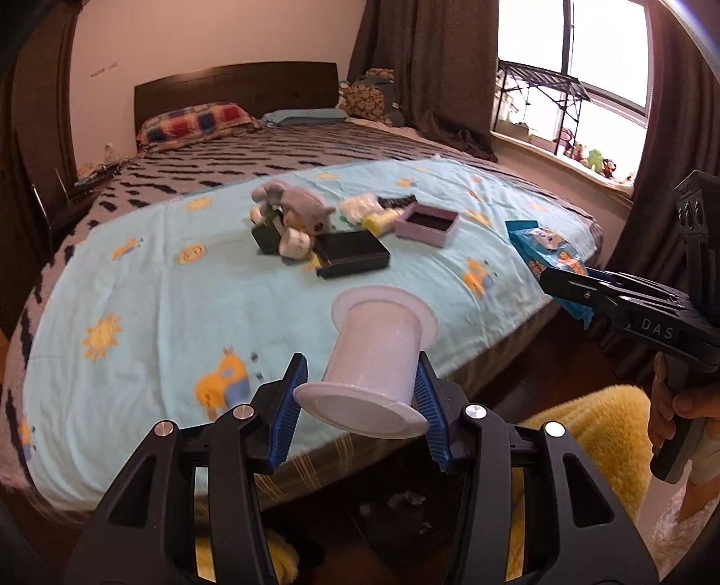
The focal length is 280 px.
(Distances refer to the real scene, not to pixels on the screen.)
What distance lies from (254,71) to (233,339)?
1.96 meters

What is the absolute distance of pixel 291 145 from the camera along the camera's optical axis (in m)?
0.92

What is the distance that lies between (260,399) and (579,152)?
2.09 metres

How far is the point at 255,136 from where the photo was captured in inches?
44.75

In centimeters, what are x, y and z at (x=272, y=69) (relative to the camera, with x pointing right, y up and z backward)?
(-59.9, 150.8, -138.4)

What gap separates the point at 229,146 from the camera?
97.7 centimetres

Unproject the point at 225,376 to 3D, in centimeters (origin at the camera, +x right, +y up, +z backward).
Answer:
(-10.7, -6.8, -19.5)

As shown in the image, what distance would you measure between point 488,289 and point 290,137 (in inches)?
43.97

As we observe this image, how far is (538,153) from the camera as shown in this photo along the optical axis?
985 mm

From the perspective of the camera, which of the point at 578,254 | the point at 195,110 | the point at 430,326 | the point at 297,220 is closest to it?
the point at 430,326

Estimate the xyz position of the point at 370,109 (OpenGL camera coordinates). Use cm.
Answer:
(6.9, 122.9, -159.6)

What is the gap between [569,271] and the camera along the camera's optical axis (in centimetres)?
15.2

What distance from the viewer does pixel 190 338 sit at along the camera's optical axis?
217mm

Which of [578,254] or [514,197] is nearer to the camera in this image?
[578,254]

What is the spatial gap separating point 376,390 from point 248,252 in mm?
299

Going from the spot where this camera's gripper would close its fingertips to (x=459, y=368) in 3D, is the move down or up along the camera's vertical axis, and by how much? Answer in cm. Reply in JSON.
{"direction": "down", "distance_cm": 4.5}

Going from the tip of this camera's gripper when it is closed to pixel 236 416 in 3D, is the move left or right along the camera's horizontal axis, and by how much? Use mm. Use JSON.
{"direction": "left", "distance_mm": 37}

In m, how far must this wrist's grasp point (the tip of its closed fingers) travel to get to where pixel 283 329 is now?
0.13

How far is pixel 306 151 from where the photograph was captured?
0.81 meters

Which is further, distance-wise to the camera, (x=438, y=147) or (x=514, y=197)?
(x=438, y=147)

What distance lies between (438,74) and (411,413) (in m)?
1.68

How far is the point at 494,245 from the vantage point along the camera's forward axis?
36.3 cm

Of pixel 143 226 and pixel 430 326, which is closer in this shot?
pixel 430 326

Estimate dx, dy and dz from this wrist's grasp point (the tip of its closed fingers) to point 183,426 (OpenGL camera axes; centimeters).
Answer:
(-13.3, -6.8, -2.9)

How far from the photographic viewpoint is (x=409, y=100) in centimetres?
138.1

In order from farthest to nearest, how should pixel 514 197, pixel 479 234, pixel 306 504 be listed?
pixel 514 197 → pixel 306 504 → pixel 479 234

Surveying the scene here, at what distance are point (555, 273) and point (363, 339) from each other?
0.463 feet
